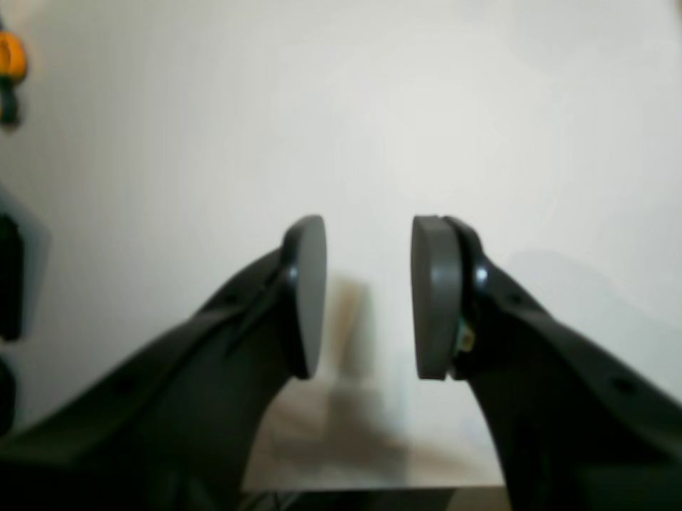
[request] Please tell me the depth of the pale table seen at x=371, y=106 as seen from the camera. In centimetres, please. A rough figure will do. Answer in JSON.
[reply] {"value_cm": 20}
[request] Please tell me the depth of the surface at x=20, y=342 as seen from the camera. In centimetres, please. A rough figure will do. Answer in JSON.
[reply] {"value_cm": 46}
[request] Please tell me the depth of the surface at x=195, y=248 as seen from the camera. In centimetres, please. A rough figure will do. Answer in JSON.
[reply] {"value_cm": 29}
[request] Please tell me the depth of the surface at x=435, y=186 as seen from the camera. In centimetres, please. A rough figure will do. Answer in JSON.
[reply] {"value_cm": 19}
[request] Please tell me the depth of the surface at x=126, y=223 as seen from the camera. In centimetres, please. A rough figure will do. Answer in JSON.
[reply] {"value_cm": 32}
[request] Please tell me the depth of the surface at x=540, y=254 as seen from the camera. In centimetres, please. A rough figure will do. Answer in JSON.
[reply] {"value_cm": 17}
